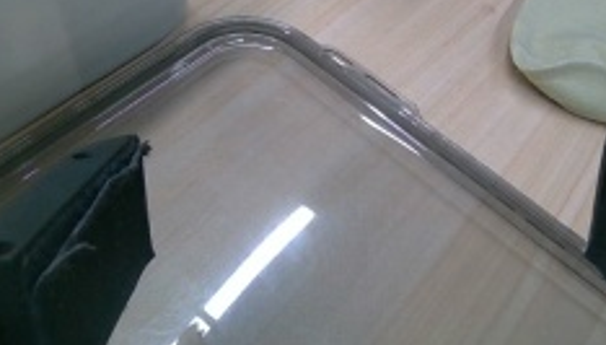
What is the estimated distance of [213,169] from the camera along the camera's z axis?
16.9 centimetres

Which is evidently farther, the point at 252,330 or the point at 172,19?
the point at 172,19

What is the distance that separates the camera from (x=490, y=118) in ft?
0.63

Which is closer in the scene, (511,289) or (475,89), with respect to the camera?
(511,289)

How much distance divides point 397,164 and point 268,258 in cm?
5.1

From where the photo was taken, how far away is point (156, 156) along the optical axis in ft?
0.55

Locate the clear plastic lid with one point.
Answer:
[325,206]

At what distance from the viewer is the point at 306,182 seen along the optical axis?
17.0 cm

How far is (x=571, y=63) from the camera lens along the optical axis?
0.656 ft

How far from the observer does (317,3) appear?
211 mm

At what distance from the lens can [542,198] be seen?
0.585ft

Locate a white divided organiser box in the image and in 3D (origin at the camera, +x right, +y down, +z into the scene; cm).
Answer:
[1, 11], at (-7.0, -3.7, 12.7)

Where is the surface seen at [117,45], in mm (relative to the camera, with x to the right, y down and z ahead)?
(-57, -39, 170)

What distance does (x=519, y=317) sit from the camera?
15.6 centimetres

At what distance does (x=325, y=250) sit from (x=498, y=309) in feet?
0.17

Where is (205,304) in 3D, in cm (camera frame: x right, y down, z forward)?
(-2.5, 3.4, 14.9)

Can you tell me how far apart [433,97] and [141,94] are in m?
0.10

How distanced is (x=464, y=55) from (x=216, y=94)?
3.69 inches

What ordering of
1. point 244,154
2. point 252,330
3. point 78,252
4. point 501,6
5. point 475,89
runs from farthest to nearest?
point 501,6, point 475,89, point 244,154, point 252,330, point 78,252
